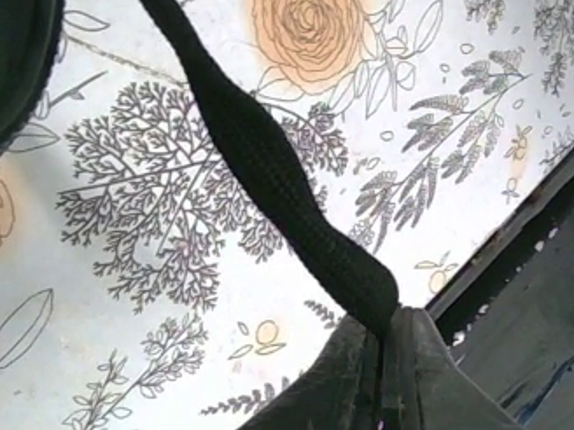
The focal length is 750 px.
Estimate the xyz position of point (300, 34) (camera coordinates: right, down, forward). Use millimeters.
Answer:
(4, -50, 212)

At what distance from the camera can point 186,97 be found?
0.635ft

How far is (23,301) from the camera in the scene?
17.6 centimetres

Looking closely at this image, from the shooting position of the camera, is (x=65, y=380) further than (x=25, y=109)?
Yes

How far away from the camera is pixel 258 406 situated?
22.0cm

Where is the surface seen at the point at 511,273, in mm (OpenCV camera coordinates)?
(89, 23, 288)

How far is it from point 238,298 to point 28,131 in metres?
0.07

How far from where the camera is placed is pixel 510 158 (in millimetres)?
278

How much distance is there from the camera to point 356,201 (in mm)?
233

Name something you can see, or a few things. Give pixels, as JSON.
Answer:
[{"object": "black lace", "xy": [252, 151]}]

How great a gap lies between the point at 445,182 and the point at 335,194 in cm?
5.1

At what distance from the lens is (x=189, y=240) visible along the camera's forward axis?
0.653 ft

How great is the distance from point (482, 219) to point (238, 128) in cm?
16.3

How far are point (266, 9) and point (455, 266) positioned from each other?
11.7 cm

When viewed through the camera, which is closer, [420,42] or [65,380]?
[65,380]

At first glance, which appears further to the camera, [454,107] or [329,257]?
[454,107]

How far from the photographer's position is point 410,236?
25.0cm

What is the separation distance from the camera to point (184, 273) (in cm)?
20.0
